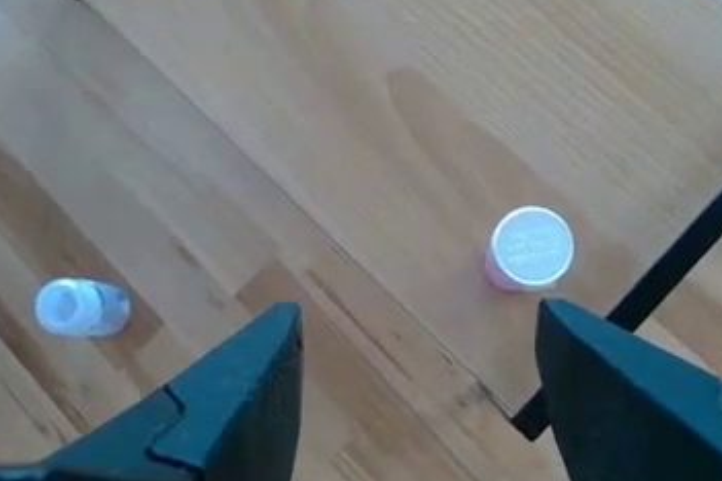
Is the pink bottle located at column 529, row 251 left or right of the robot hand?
right
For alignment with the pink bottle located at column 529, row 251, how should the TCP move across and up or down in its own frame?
1.7in right / 1.3in down
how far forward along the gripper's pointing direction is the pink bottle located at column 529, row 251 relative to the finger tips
4.1in
